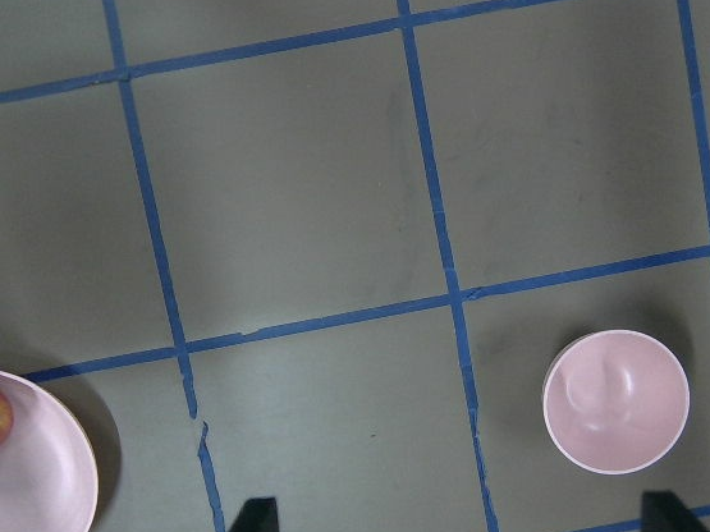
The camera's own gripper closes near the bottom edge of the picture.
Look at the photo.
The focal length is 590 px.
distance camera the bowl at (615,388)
21.0 in
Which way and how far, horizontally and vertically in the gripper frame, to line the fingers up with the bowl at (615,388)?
6.6 in to the right, 2.5 in down
